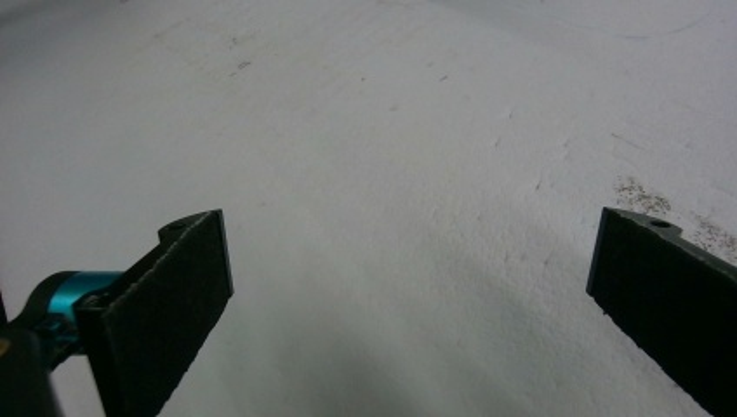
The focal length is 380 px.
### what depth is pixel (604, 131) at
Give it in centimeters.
The depth is 16.2 centimeters.

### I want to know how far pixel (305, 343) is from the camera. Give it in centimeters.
Looks like 13.2 centimeters.

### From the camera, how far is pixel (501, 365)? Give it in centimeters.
Maybe 11.8 centimeters.

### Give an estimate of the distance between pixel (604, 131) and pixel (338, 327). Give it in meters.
0.138 meters

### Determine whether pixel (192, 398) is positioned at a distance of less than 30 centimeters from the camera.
Yes

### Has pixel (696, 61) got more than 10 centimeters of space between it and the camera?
Yes

